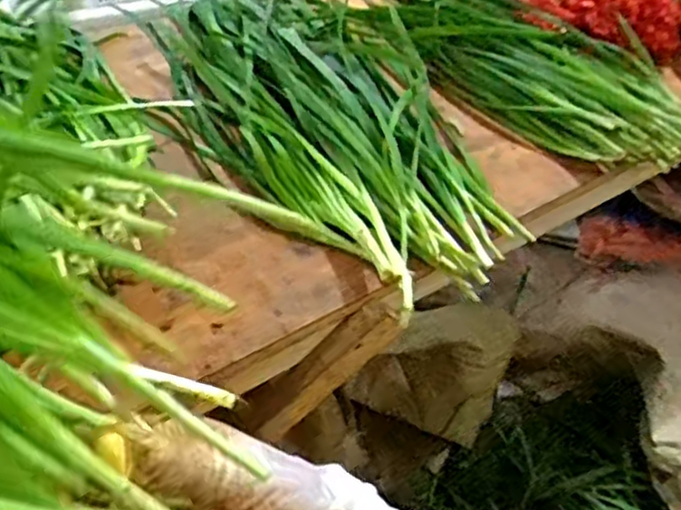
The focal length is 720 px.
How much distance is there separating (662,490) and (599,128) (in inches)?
18.04

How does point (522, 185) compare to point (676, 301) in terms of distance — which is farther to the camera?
point (676, 301)

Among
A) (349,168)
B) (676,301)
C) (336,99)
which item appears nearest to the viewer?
(349,168)

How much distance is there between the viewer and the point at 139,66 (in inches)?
27.49

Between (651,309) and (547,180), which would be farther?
(651,309)

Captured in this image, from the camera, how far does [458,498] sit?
842 millimetres

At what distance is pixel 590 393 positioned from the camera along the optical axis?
0.84m

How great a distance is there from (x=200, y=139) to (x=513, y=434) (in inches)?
20.22

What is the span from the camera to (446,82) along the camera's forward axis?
0.65 meters

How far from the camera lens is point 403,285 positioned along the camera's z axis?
0.48 m

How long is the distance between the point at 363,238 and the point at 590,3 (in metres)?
0.29

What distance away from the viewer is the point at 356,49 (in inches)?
27.10

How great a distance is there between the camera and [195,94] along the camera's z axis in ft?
2.12

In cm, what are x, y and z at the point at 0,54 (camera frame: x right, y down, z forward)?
(-28.1, -16.6, 60.3)

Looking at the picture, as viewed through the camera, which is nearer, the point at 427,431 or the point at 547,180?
the point at 547,180

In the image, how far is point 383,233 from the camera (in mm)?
494

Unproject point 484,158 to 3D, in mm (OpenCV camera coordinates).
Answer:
(119, -80, 590)

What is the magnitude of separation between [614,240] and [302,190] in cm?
51.1

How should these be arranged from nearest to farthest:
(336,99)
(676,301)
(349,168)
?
(349,168) < (336,99) < (676,301)

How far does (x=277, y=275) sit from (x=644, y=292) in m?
0.54

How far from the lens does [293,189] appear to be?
55.4cm

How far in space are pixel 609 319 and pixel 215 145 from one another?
55.0 centimetres

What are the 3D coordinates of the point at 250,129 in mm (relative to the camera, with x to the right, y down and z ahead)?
(-73, -101, 584)
